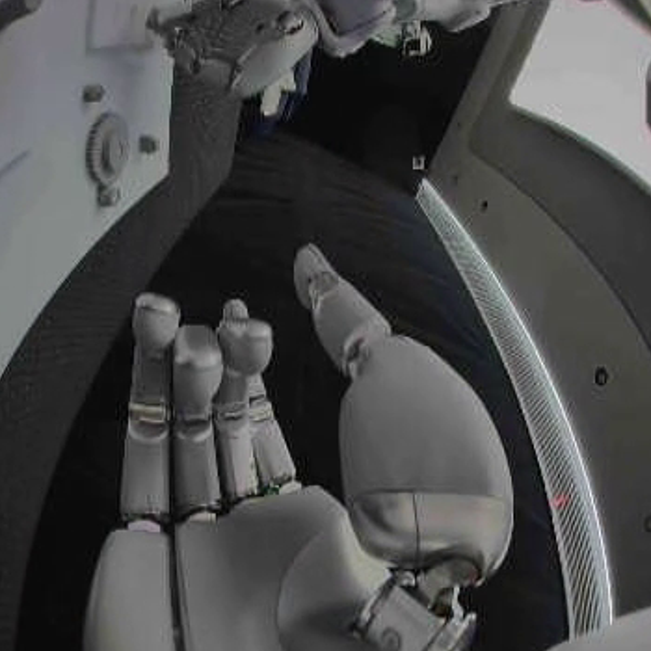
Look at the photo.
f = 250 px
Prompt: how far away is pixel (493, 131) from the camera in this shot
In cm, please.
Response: Approximately 175.0cm.

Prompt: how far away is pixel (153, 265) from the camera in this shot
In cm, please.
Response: Approximately 37.5cm.

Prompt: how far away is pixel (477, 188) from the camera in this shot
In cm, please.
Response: Approximately 200.2cm.

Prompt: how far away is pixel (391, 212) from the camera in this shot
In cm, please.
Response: Approximately 229.0cm.

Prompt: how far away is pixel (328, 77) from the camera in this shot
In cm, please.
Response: Approximately 230.1cm.

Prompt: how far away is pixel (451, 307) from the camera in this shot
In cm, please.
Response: Approximately 169.6cm.

